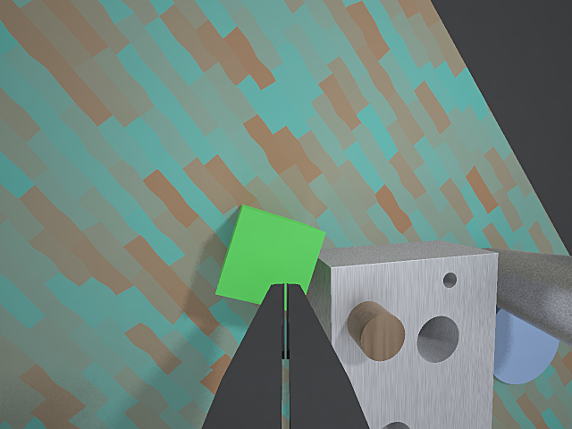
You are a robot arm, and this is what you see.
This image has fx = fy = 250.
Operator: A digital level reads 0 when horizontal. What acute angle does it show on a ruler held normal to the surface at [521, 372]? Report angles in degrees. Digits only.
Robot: 90
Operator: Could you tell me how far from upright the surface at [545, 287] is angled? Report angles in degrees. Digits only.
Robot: 6
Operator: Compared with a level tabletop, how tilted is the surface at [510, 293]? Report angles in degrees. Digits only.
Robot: 84
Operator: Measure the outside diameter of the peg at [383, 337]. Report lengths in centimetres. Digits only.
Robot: 3
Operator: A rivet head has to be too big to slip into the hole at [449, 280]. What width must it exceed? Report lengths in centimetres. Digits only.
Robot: 1
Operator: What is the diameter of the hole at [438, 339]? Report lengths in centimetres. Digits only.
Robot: 3
